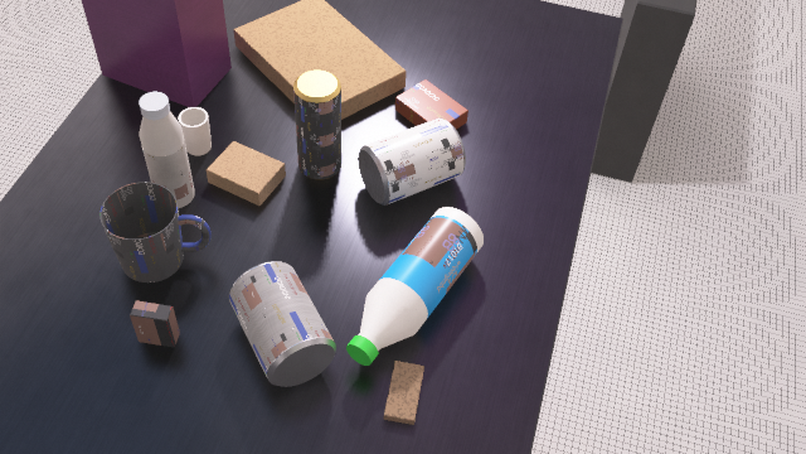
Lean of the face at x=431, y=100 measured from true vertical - 90 degrees
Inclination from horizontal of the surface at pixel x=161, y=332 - 90 degrees
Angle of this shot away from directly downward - 39 degrees
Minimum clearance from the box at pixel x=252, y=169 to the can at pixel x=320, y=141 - 0.7 inches
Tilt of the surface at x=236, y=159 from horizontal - 0 degrees
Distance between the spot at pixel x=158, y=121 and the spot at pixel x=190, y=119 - 5.6 inches
